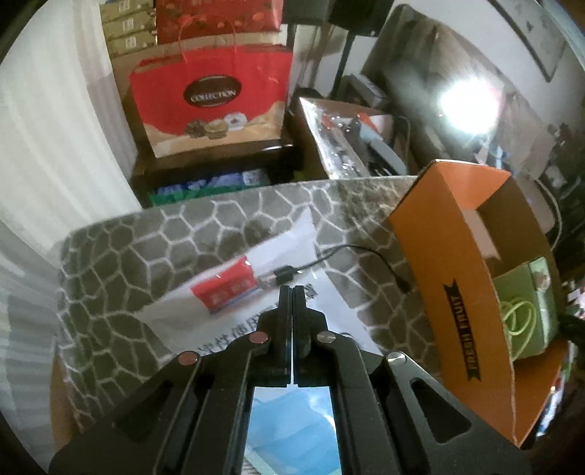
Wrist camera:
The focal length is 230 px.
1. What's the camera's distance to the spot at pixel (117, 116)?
13.8 inches.
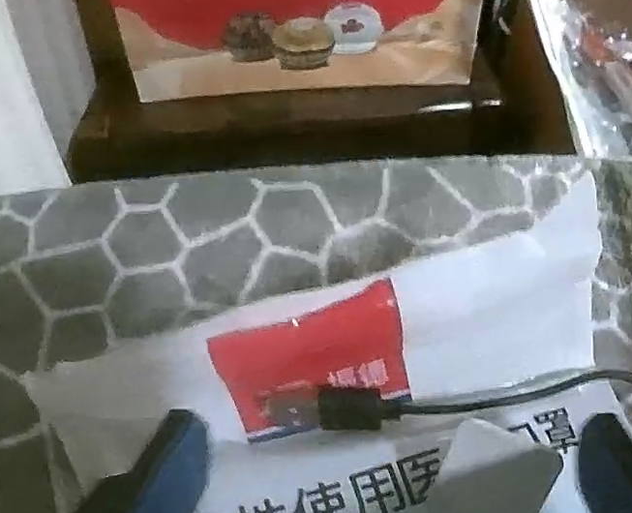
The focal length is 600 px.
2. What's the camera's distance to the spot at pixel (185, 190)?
8.7 inches.
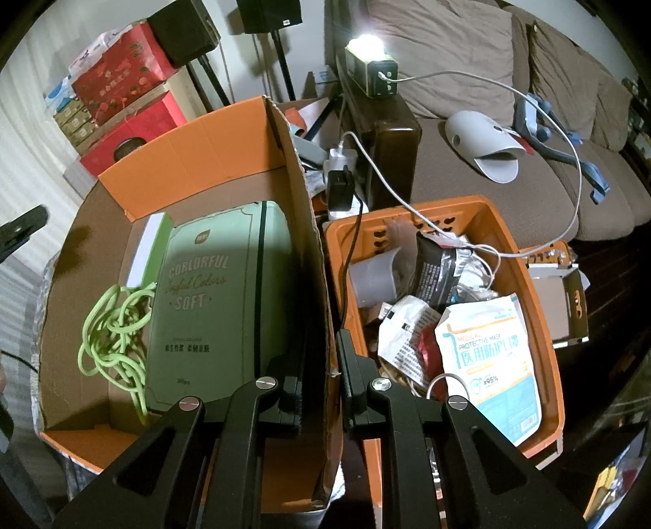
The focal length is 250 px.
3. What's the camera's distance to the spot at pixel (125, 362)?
5.9 inches.
